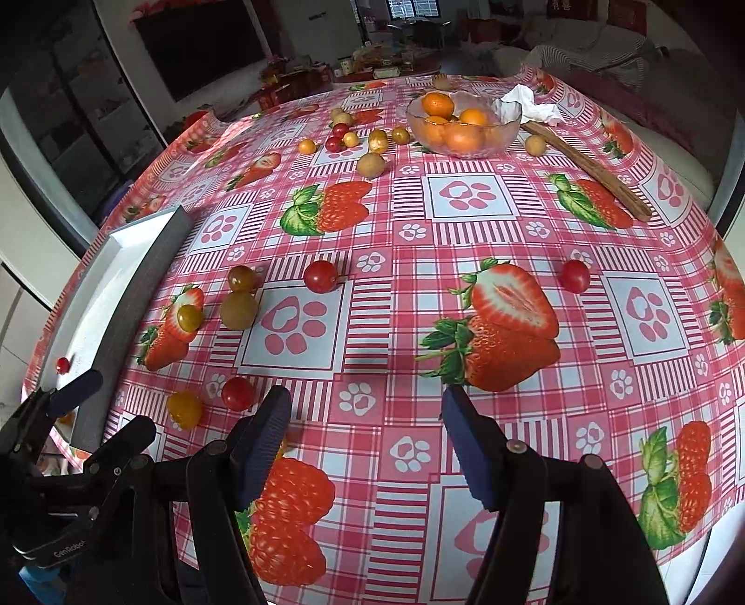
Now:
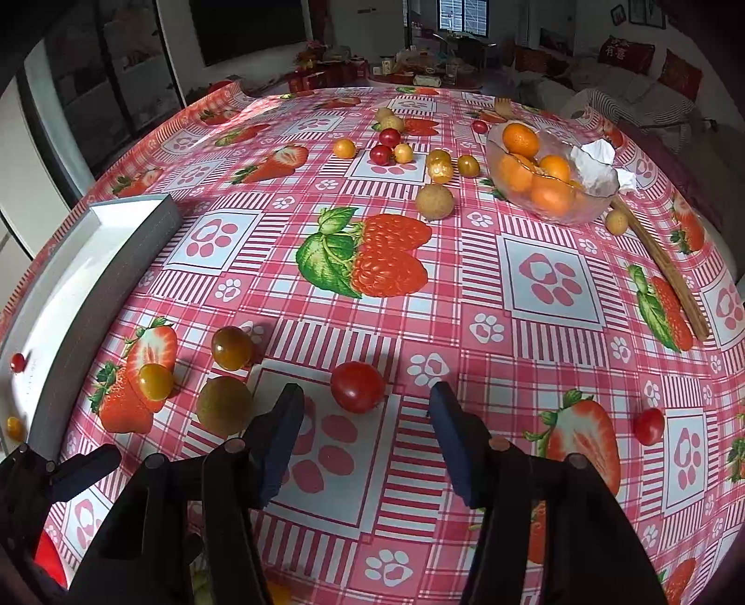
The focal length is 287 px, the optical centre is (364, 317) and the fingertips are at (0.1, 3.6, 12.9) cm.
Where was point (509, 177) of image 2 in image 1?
[427, 134]
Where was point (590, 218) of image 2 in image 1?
[502, 147]
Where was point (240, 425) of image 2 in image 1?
[251, 322]
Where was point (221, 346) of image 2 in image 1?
[235, 277]
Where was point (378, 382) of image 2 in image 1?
[333, 269]
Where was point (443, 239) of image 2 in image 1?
[380, 188]
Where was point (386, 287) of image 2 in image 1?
[341, 225]
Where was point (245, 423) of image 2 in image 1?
[254, 322]
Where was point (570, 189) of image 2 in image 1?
[479, 129]
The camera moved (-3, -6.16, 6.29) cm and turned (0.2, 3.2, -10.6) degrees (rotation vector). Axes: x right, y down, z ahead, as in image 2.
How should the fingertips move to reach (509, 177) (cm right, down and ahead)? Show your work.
In image 1: (427, 134)
Lens distortion: too large to triangulate
Estimated depth ≈ 17.6 cm
Right of the camera ≈ 10.8 cm
Down from the camera ≈ -10.6 cm
From the fingertips = (right, down, depth) − fingertips = (10.8, -10.6, 17.6) − (0.1, 3.6, 12.9) = (10.7, -14.2, 4.7) cm
Would closing now pinch that exact spot? no
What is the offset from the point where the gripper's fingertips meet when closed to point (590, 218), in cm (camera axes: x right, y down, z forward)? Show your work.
In image 1: (502, 147)
Lens distortion: too large to triangulate
Estimated depth ≈ 16.5 cm
Right of the camera ≈ 17.9 cm
Down from the camera ≈ -7.9 cm
From the fingertips = (right, down, depth) − fingertips = (17.9, -7.9, 16.5) − (0.1, 3.6, 12.9) = (17.8, -11.5, 3.6) cm
Would closing now pinch that exact spot? no
